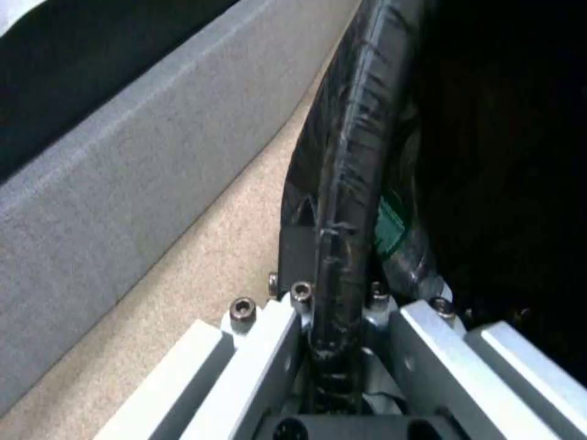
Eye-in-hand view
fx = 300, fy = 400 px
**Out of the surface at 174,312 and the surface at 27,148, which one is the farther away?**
the surface at 174,312

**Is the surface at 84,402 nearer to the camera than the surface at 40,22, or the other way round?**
the surface at 40,22

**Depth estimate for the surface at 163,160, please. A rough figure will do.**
about 40 cm

